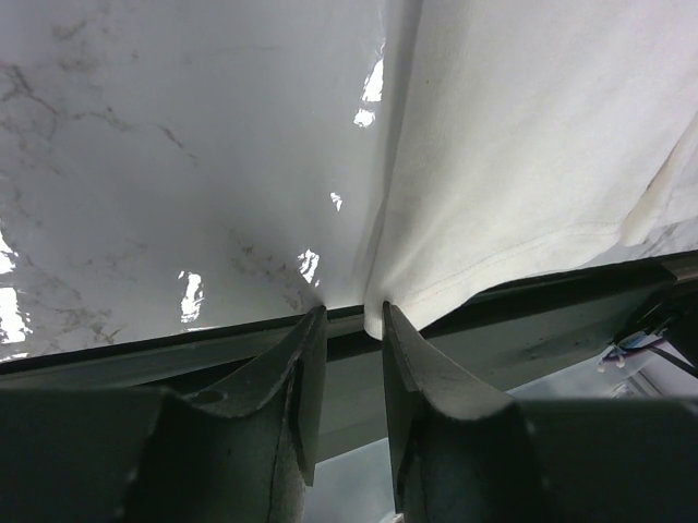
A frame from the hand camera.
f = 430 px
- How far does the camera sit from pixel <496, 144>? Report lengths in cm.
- 12.3 cm
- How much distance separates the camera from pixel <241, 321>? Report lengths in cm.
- 13.3 cm
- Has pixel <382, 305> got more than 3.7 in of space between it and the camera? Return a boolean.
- true
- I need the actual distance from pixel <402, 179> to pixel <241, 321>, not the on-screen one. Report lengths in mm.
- 65 mm
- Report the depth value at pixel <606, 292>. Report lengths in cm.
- 30.0 cm
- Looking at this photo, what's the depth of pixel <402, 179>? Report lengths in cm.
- 11.6 cm
